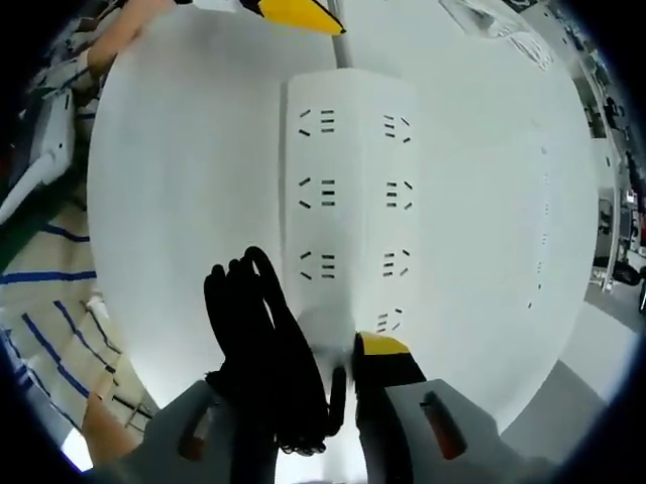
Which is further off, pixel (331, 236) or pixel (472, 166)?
Pixel (472, 166).

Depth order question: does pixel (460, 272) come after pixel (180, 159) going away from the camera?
Yes.

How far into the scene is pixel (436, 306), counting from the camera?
17.4 cm.

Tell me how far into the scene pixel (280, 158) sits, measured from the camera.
14.3 cm.

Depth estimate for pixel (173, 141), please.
13.3 cm.

